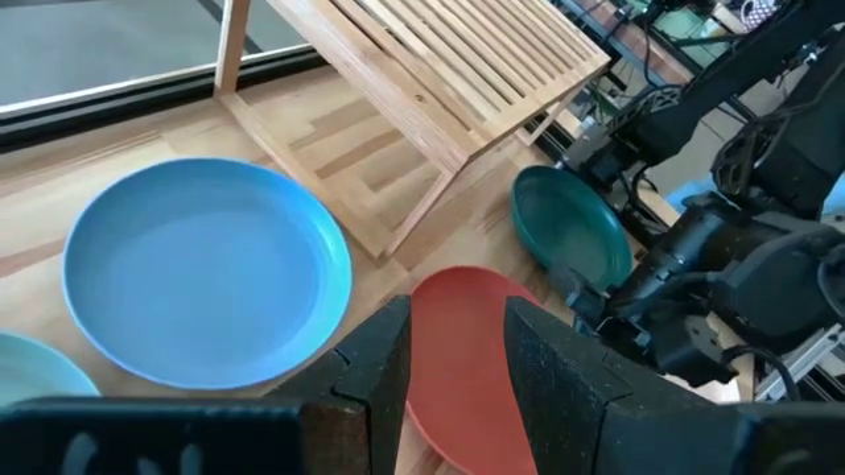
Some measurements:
I need the approach-axis distance from the fingertips to the red-orange plate at (462, 401). No need to be exact. Write numbers in words.
Answer:
twenty-two centimetres
Left or right of the gripper: the blue plate at (206, 276)?
Answer:
left
in the cam frame, jaws up or down toward the red-orange plate at (462, 401)
Answer:
down
How much reach is still needed along the approach axis to get level with the blue plate at (206, 276)? No need to be exact. Write numbers in words.
Answer:
twenty-one centimetres
